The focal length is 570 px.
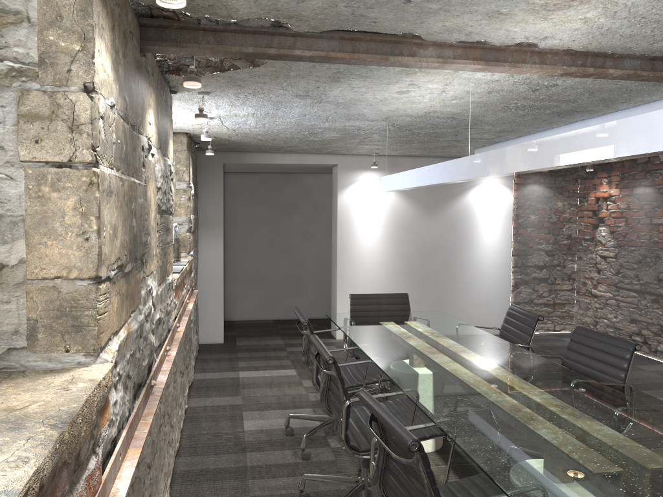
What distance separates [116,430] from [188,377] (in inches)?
130

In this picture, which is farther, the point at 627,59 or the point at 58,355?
the point at 627,59

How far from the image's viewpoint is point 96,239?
4.52 ft

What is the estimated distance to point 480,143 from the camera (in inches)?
216

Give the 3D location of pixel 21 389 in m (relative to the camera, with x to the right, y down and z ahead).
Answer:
(-0.66, 0.30, 1.22)

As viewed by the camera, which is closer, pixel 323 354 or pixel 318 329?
pixel 323 354

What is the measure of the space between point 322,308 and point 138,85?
6.20 metres

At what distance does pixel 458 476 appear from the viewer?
10.5 ft

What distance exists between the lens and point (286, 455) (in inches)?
136

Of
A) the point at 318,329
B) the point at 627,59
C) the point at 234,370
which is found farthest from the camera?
the point at 318,329

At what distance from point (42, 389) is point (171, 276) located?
2027 mm

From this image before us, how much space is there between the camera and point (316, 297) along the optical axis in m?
8.02

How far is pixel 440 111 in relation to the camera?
12.7 ft

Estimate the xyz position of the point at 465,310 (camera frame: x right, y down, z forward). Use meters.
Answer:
(1.62, 0.75, 6.97)

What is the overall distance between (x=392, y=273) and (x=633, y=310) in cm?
264

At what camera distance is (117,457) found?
1444 millimetres

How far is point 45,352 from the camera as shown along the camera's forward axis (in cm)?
138

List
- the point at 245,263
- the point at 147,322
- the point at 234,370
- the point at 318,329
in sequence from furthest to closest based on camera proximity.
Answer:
the point at 245,263, the point at 318,329, the point at 234,370, the point at 147,322

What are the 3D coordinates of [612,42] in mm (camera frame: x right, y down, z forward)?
(1127, -826, 2300)

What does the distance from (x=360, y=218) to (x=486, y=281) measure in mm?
1758

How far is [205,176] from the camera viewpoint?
6318 millimetres

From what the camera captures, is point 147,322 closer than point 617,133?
No

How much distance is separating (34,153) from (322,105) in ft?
8.27
